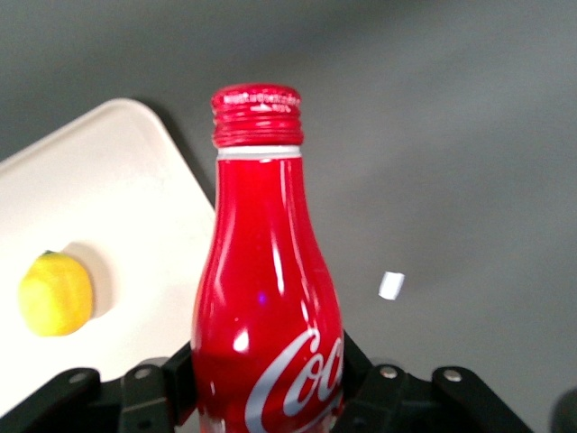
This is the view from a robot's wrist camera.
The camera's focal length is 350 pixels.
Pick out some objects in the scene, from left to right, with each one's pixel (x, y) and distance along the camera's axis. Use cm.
- yellow lemon: [55, 298]; 30.5 cm
- white tray: [111, 189]; 32.0 cm
- small white paper piece: [389, 288]; 35.4 cm

